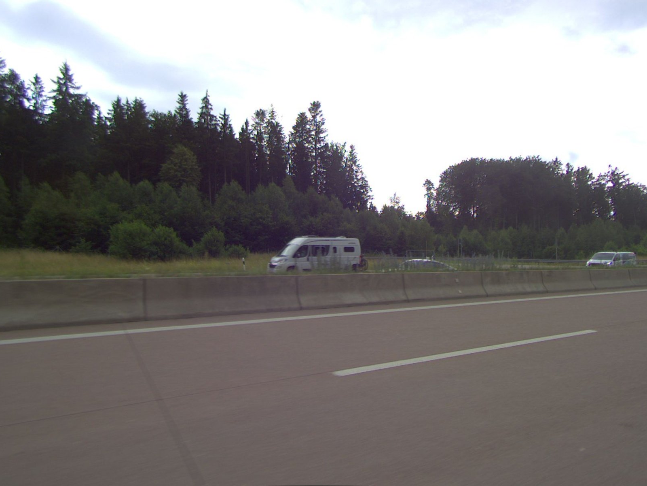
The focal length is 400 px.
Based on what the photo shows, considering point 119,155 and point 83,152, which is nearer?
point 83,152

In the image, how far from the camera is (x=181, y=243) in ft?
147

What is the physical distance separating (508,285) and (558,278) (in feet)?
10.9

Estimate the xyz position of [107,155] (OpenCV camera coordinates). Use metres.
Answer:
(-40.85, -15.77, 74.79)

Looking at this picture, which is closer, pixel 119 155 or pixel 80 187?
pixel 80 187

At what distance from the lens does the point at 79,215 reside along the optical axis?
4976 centimetres

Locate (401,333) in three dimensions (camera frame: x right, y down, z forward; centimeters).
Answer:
(136, 151, 695)

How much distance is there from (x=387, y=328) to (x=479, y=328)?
69.7 inches

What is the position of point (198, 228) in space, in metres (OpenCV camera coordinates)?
(-16.97, -1.86, 53.86)

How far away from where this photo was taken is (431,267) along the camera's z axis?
12780 mm

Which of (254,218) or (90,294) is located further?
(254,218)

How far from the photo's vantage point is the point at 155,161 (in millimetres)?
77808

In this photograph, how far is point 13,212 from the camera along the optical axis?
2105 inches

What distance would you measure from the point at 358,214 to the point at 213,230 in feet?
119

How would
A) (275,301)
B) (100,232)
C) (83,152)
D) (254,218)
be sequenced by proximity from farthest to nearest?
(83,152), (254,218), (100,232), (275,301)

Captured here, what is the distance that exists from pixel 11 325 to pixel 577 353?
29.7ft

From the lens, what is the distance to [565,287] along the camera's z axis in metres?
16.0

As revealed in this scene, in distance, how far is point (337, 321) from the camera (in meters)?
7.95

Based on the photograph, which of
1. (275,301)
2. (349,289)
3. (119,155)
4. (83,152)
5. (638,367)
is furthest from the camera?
(119,155)

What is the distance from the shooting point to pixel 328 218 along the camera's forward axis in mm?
63734

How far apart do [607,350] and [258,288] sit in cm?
670

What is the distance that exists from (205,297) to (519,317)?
684 cm

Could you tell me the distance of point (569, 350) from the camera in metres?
6.02
